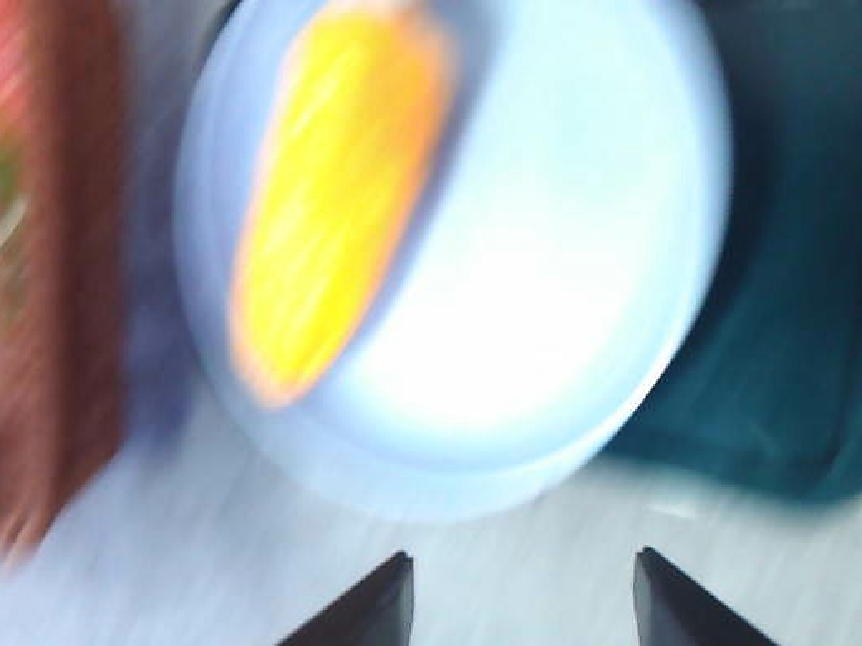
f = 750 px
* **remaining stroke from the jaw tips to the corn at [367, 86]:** 13.4 cm
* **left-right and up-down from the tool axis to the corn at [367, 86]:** Left: 4.6 cm / up: 7.7 cm
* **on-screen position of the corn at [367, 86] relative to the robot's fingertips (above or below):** Above
